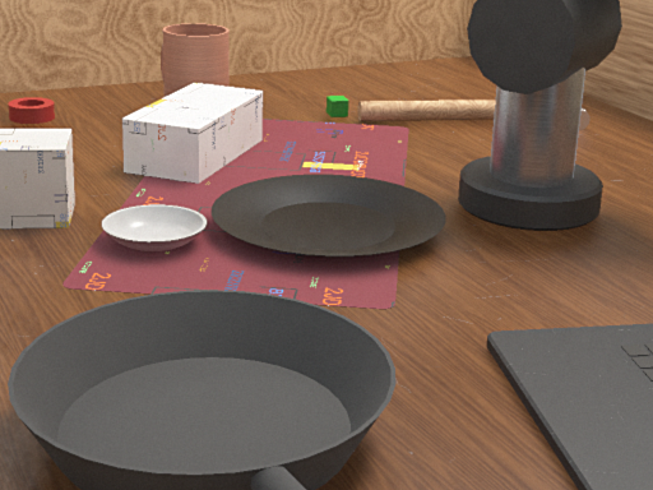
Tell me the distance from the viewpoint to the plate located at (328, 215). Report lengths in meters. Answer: 1.106 m from the camera.
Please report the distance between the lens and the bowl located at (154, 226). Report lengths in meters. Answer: It's 1.061 m away.
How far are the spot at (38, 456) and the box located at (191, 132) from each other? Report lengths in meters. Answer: The distance is about 0.527 m.
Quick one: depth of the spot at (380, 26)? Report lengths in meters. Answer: That's 1.730 m.
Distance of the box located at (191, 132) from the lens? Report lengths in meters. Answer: That's 1.173 m.
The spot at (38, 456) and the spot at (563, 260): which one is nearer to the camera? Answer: I'd say the spot at (38, 456).
